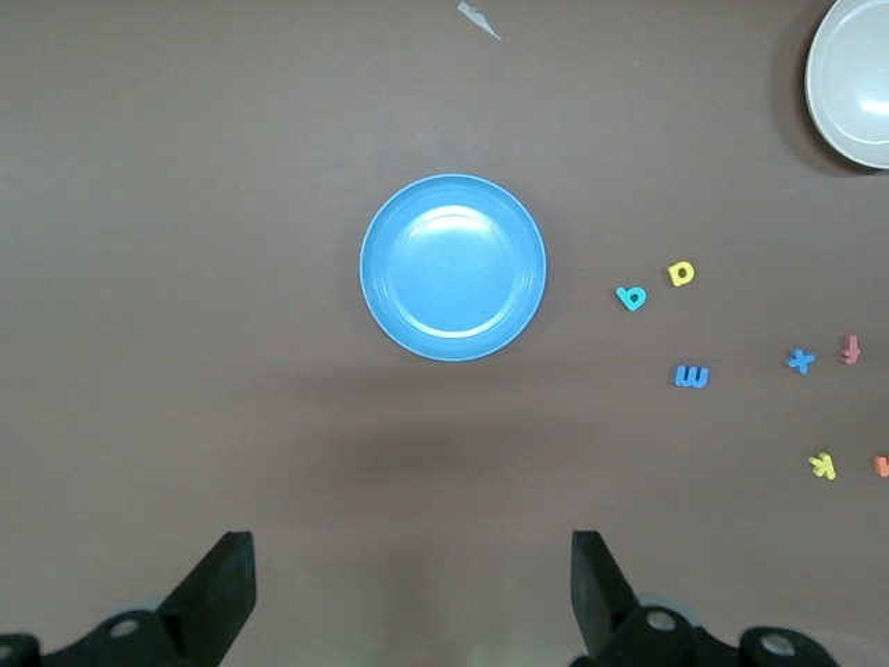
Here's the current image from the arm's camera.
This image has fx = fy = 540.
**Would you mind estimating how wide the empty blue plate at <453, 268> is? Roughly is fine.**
0.20 m

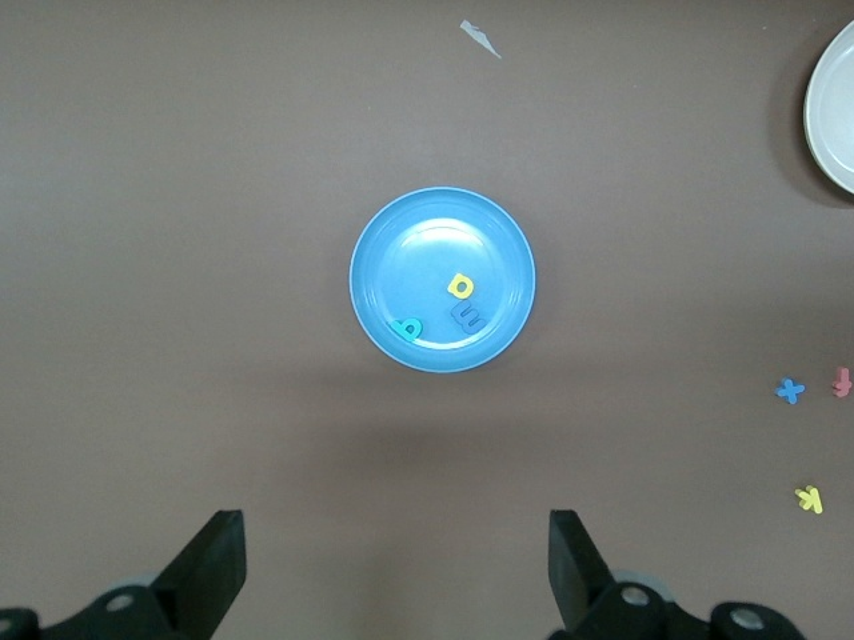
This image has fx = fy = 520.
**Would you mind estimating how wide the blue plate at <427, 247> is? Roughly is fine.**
0.20 m

